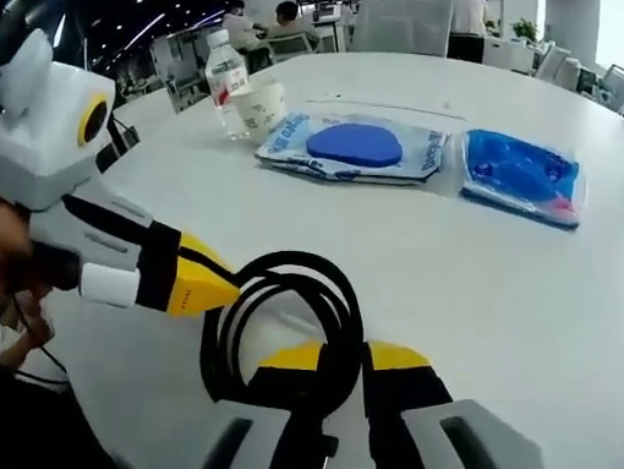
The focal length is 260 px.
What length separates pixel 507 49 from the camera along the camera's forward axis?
5.180 feet

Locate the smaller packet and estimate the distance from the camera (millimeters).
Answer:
(520,174), 181 millimeters

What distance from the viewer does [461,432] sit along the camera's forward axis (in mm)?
44

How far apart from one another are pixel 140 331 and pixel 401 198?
0.892 ft

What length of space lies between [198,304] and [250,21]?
3.952m

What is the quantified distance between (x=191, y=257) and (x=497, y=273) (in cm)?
21.3

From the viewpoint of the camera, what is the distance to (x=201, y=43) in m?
3.808

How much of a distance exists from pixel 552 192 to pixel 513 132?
7.32 inches

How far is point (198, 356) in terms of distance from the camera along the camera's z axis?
16.3 cm

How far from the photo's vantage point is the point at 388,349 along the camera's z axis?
97 millimetres

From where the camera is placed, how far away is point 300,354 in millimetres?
99

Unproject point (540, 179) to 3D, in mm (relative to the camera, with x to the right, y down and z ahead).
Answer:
(215, -52, 172)

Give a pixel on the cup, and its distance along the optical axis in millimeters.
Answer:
(257,109), 310 millimeters

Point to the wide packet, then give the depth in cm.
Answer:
[355,150], 27.7 cm

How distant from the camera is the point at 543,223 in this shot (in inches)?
6.88

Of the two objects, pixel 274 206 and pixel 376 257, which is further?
pixel 274 206

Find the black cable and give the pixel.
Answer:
[294,315]

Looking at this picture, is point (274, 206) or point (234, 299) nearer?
point (234, 299)

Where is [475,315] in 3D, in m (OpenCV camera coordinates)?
(0.109, 0.056, 0.145)

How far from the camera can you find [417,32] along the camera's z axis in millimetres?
745

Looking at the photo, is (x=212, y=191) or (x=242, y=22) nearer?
(x=212, y=191)
